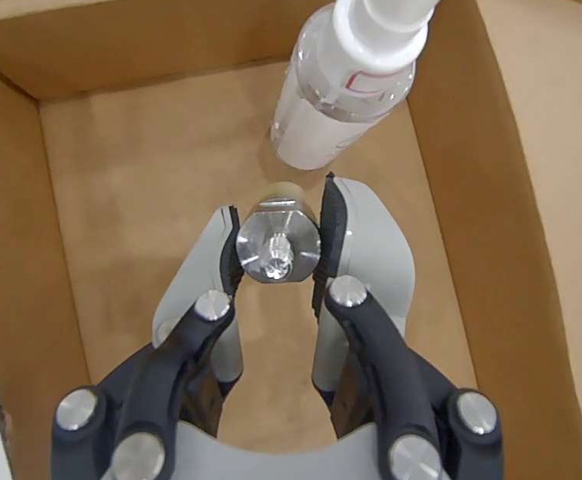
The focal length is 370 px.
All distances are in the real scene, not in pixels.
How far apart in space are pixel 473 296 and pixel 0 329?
0.22 m

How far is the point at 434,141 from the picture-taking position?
0.20 meters

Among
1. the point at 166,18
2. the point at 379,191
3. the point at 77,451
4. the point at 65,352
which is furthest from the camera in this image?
the point at 379,191

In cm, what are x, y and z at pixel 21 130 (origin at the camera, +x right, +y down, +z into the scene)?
(-13.0, -5.2, 17.1)

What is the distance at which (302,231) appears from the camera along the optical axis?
0.11 metres

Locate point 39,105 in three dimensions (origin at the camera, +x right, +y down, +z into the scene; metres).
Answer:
(-0.135, -0.071, 0.189)

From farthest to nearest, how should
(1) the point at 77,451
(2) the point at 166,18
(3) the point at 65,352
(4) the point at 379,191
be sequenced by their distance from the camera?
(4) the point at 379,191 → (3) the point at 65,352 → (2) the point at 166,18 → (1) the point at 77,451

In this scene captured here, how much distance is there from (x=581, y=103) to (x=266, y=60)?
17.5cm

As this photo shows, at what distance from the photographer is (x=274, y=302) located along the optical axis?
205mm

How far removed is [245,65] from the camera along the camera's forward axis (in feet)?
0.66

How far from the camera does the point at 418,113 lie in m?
0.21

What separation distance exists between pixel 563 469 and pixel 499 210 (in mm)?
126

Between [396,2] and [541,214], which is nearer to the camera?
[396,2]

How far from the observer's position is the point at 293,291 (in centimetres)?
20.6

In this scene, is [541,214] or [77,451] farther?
[541,214]

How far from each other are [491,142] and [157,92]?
17.3 centimetres

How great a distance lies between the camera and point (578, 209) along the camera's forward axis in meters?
0.17

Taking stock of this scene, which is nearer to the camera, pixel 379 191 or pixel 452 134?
pixel 452 134

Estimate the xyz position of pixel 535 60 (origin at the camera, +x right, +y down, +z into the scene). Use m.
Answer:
(0.118, -0.086, 0.165)

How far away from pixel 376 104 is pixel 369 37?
27 millimetres

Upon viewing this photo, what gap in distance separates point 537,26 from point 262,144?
0.509 ft

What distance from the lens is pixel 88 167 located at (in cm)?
19.2

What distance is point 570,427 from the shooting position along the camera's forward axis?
0.530ft
